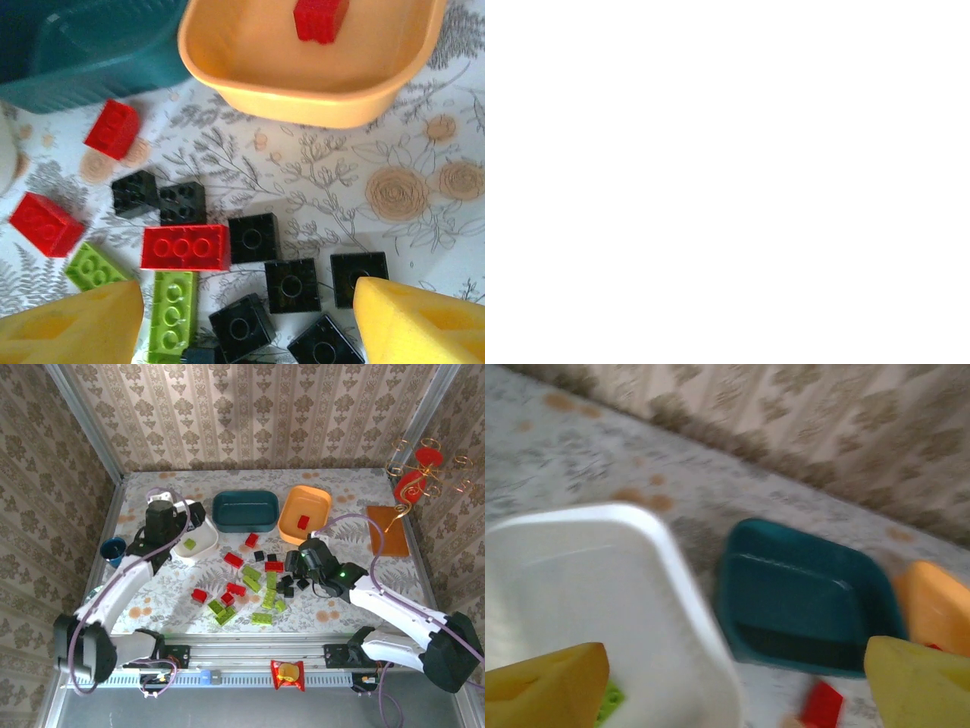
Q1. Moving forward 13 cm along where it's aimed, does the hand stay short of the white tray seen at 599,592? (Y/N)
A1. Y

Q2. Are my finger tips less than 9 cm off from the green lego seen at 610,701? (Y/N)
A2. N

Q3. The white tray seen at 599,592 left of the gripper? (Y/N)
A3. Y

